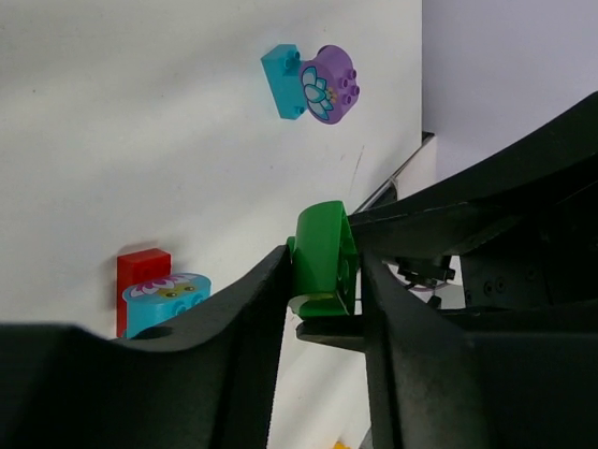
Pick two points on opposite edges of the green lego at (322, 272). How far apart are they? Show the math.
Actual size ≈ 3.9 cm
Endpoints: (321, 203), (324, 316)
Apparent size = √((324 − 321)² + (316 − 203)²) = 113 px
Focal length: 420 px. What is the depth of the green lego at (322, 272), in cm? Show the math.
Depth = focal length × actual size / apparent size = 420 × 3.9 / 113 = 14.5 cm
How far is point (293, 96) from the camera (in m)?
0.39
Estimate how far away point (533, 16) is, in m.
0.62
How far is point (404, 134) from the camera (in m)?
0.70
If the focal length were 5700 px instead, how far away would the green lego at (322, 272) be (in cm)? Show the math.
Depth = focal length × actual size / apparent size = 5700 × 3.9 / 113 = 196.7 cm
